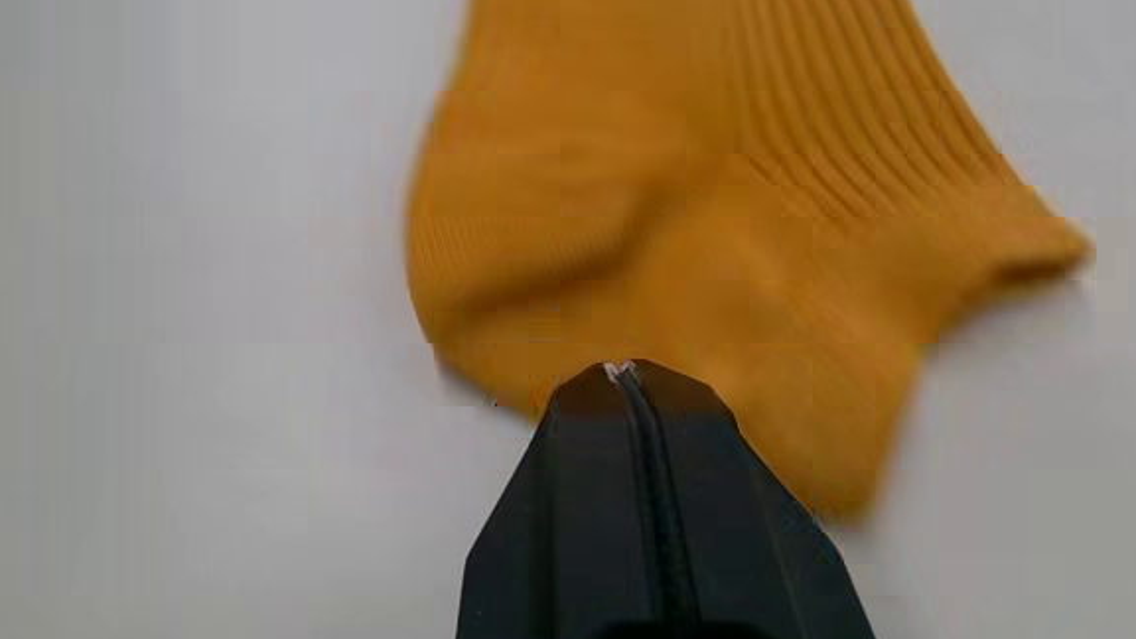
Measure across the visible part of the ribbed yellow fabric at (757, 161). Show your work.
True span: about 9.5 cm
Endpoints: (442, 101), (1060, 219)
Span in the image = sqrt((1060 - 442)^2 + (219 - 101)^2) = 629 px
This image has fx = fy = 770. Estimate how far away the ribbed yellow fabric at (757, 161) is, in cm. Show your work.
Depth = focal length * true span / span in the image = 770 * 9.5 / 629 = 11.6 cm
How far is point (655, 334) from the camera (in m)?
0.11
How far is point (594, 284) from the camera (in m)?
0.11
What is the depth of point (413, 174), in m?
0.12
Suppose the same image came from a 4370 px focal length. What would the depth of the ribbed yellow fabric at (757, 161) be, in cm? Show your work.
Depth = focal length * true span / span in the image = 4370 * 9.5 / 629 = 66.0 cm
